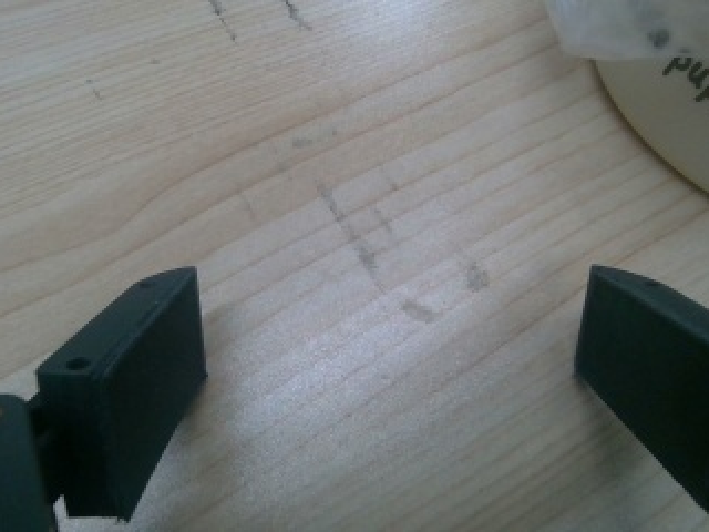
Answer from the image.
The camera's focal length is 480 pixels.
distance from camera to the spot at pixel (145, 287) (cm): 7.9
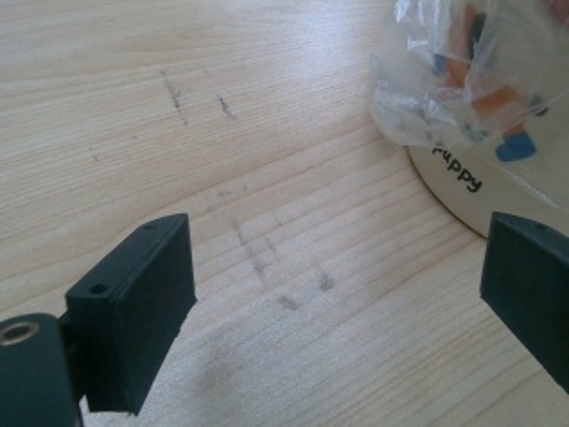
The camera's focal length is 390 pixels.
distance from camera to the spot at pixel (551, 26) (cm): 9.2
